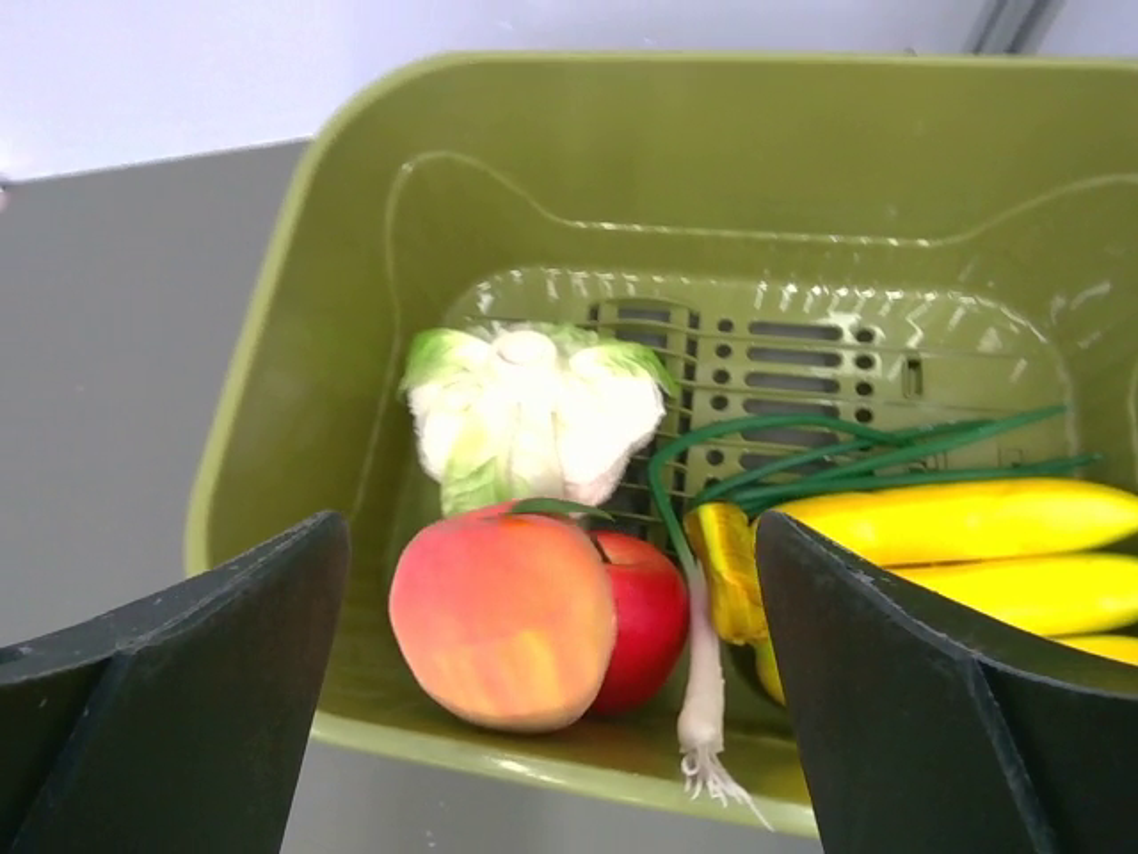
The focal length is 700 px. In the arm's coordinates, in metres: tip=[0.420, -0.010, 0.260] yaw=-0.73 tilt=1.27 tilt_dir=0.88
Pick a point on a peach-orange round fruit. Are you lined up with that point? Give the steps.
Peach-orange round fruit: at (500, 604)
Where the gripper would land, going straight down: (588, 599)
Offset right in the image ≈ -0.028 m
Offset up in the image ≈ -0.003 m
Image right, in the arm's axes = (cos(yaw), sin(yaw)) = (cos(-0.73), sin(-0.73)) = (0.745, -0.667)
Image up, in the arm's axes = (-sin(yaw), cos(yaw)) = (0.667, 0.745)
Move = offset right × image right + offset up × image up = -0.028 × (0.745, -0.667) + (-0.003) × (0.667, 0.745) = (-0.023, 0.016) m
Goal = tip + move = (0.420, -0.010) + (-0.023, 0.016) = (0.397, 0.006) m
Length of the move = √((-0.023)² + 0.016²) = 0.028 m
Lined up (within 0.02 m)? 0.028 ≥ 0.02, so no
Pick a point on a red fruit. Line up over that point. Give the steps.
Red fruit: at (649, 591)
Where the gripper would land, going straight down: (588, 599)
Offset right in the image ≈ 0.021 m
Offset up in the image ≈ 0.009 m
Image right, in the arm's axes = (cos(yaw), sin(yaw)) = (cos(-0.73), sin(-0.73)) = (0.745, -0.667)
Image up, in the arm's axes = (-sin(yaw), cos(yaw)) = (0.667, 0.745)
Move = offset right × image right + offset up × image up = 0.021 × (0.745, -0.667) + 0.009 × (0.667, 0.745) = (0.022, -0.007) m
Goal = tip + move = (0.420, -0.010) + (0.022, -0.007) = (0.442, -0.017) m
Length of the move = √(0.022² + (-0.007)²) = 0.023 m
Already lined up (within 0.02 m)? 0.023 ≥ 0.02, so no
